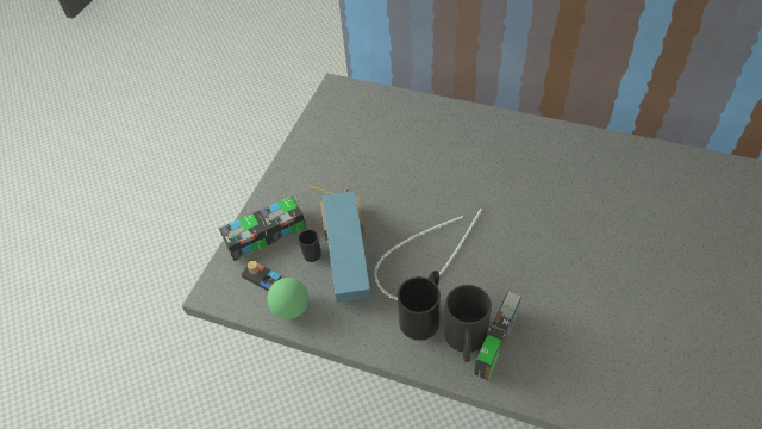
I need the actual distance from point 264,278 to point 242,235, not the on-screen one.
8.5 cm
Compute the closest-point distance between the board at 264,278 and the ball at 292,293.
2.1 cm
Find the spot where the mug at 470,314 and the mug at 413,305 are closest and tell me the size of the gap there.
0.9 cm
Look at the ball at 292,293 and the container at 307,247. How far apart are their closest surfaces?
6.1 cm
